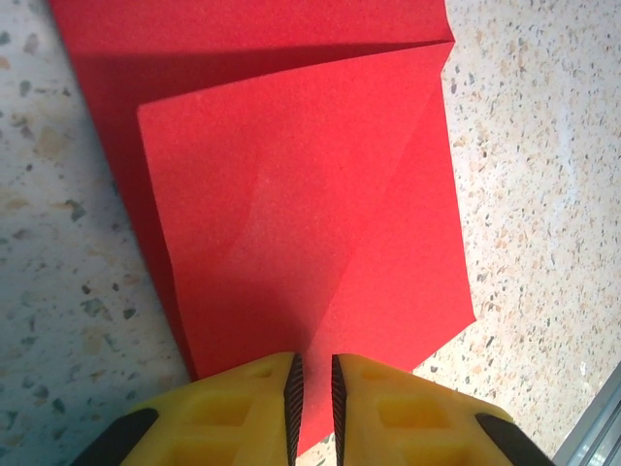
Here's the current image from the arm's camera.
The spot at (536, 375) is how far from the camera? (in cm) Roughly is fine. 17 cm
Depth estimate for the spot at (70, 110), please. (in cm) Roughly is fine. 6 cm
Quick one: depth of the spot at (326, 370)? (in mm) 101 mm
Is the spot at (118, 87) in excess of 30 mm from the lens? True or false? true
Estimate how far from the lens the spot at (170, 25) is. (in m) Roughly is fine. 0.07 m
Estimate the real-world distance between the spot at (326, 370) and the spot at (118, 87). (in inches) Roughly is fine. 3 in
